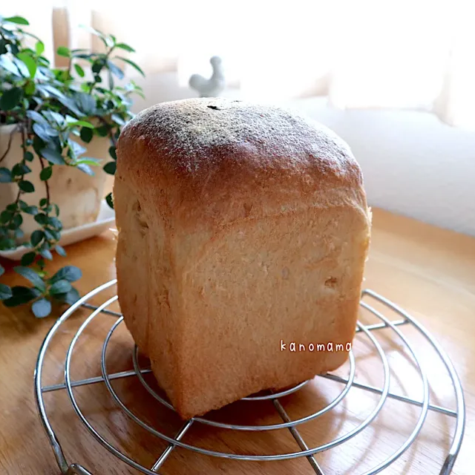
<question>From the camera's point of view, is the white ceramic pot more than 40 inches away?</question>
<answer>no</answer>
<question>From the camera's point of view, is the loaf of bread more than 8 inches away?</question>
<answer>yes</answer>
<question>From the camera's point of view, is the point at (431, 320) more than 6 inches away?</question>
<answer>yes</answer>
